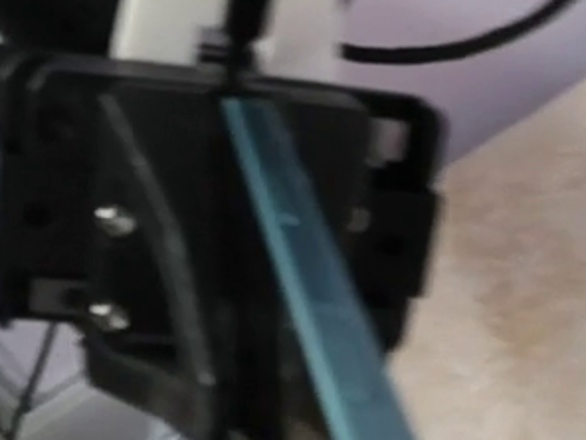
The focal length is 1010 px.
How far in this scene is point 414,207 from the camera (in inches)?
9.19

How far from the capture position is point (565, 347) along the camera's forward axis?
507mm

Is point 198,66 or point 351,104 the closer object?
point 351,104

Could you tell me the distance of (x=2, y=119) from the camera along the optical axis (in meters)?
0.212

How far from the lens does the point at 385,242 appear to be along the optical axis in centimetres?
23.6

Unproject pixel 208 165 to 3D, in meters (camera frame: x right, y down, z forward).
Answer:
(-0.015, -0.010, 0.181)

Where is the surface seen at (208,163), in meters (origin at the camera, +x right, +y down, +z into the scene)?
(-0.015, -0.010, 0.181)

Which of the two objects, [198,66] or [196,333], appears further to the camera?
[198,66]

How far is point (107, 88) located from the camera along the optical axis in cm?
20.5

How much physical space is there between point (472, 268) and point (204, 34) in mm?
420

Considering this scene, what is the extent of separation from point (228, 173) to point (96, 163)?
47 millimetres

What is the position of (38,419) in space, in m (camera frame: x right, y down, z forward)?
(-0.217, 0.169, 0.841)

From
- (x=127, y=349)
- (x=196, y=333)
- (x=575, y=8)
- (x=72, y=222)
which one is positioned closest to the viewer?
(x=196, y=333)

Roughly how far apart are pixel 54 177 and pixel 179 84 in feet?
0.122

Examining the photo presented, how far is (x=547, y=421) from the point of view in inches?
18.70

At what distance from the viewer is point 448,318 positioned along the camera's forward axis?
596 mm

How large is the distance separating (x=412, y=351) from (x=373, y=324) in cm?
36.6

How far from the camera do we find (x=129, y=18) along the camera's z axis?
0.225 metres

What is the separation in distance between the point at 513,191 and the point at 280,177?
0.535 m

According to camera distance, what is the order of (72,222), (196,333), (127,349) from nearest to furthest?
(196,333) → (127,349) → (72,222)

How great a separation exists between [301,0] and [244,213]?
0.230 feet

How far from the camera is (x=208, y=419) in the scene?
14.8 cm

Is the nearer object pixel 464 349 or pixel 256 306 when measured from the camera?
pixel 256 306
